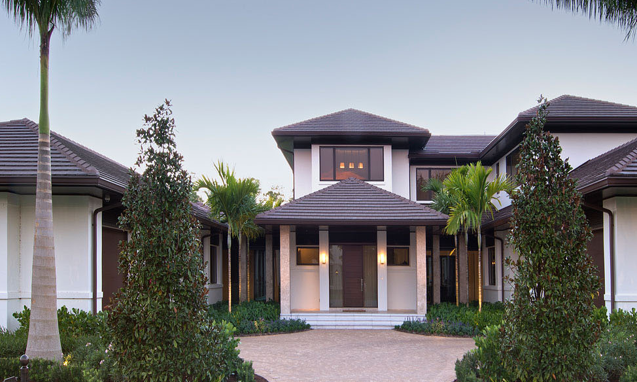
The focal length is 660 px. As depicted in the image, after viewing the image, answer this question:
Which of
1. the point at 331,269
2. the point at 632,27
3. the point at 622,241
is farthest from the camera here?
the point at 331,269

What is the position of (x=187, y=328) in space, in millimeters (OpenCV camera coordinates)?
(-1635, 1717, 8579)

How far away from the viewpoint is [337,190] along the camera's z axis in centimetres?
2268

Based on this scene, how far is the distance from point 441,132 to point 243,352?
26.4 m

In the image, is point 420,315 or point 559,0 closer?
point 559,0

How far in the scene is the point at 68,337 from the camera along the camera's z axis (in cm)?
1186

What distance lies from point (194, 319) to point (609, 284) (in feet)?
33.8

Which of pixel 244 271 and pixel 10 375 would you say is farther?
pixel 244 271

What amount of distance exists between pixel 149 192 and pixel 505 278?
15.9ft

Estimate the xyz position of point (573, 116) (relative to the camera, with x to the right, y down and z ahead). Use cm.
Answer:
(872, -255, 2189)

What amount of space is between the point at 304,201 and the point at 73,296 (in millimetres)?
8804

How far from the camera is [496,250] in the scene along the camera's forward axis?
80.2ft

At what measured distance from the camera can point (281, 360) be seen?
14.1 metres

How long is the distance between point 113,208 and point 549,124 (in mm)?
13674

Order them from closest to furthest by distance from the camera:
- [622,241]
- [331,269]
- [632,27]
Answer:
1. [632,27]
2. [622,241]
3. [331,269]

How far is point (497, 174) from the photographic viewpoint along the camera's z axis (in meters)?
26.4

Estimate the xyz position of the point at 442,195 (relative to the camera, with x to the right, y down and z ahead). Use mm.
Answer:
(4335, 131, 22726)

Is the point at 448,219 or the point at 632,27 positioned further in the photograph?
the point at 448,219

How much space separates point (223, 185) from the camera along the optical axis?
2061 centimetres

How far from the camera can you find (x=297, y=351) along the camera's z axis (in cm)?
1537

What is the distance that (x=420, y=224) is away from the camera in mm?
20464

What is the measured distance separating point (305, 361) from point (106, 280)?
5717 millimetres

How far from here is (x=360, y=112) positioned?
2765 centimetres
